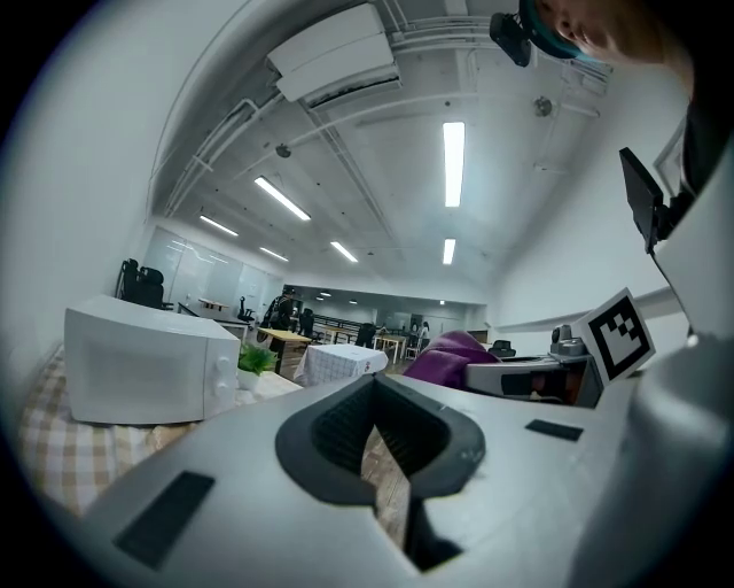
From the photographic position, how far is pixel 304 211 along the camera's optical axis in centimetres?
294.8

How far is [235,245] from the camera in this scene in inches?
188.54

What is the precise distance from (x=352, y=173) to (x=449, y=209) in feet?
6.173

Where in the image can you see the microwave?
(149,370)

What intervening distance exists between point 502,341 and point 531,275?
4.672ft

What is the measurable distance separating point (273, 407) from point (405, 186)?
10.841 feet

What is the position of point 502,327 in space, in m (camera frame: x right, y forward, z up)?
(3.404, 3.763, -0.972)

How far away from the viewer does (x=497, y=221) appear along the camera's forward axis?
2.804m

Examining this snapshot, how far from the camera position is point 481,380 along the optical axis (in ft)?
0.470

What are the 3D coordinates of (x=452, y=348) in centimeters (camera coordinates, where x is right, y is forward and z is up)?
(9.7, 18.7, -6.9)

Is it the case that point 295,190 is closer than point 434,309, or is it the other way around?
point 295,190

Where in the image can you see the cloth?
[449,356]

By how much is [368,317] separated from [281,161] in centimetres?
472.2

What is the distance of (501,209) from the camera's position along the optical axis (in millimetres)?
2503

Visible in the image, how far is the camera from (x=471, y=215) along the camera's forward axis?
2905 mm

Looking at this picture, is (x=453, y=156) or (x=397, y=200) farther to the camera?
(x=397, y=200)

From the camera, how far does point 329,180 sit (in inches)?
118.03

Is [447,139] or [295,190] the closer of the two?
[447,139]

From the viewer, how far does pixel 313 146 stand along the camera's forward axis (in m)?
2.253
